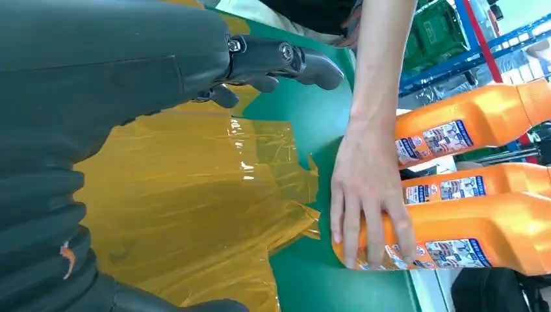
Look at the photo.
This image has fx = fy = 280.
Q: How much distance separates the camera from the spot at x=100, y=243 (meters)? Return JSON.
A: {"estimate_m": 0.212}
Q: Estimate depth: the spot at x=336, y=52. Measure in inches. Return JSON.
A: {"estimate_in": 22.1}
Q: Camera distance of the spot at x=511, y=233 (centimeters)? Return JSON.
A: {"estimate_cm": 26.0}
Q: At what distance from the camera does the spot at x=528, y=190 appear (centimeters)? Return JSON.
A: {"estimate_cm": 31.8}
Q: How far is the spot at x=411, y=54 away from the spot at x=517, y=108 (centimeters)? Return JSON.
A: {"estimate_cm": 215.2}
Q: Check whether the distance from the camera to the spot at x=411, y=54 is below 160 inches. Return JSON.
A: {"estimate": true}
